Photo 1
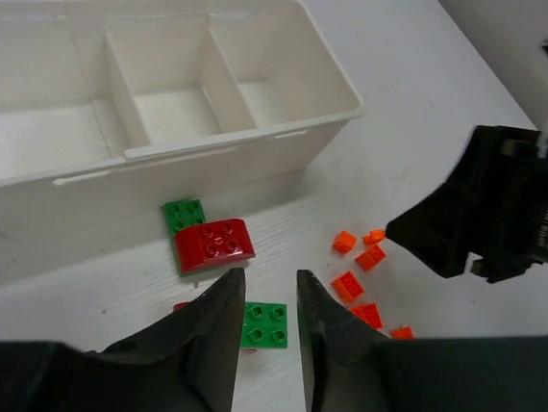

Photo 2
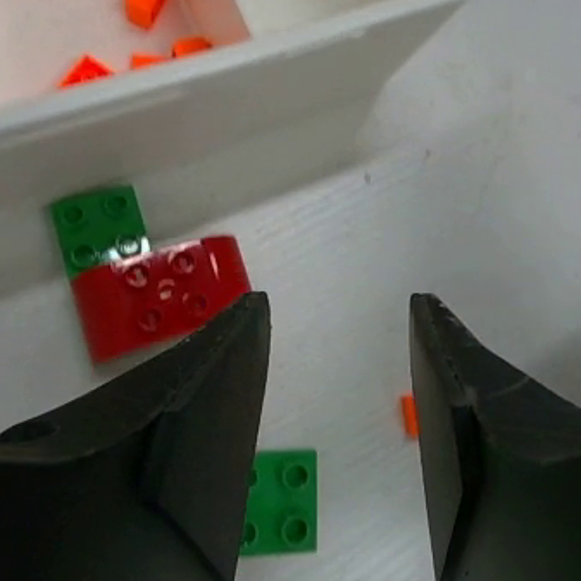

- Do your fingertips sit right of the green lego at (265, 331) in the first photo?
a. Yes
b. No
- a.
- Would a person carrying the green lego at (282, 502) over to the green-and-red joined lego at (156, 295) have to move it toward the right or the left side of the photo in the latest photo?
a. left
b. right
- a.
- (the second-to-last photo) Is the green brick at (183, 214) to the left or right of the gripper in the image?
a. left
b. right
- a.
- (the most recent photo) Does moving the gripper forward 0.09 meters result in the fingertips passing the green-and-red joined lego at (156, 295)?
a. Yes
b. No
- a.
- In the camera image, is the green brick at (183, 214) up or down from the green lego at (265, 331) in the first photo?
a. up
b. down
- a.
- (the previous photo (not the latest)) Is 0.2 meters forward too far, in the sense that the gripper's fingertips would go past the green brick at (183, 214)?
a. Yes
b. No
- a.
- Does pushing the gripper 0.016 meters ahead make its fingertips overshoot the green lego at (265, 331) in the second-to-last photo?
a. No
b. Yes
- a.
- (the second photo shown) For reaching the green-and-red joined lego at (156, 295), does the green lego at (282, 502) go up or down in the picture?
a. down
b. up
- b.
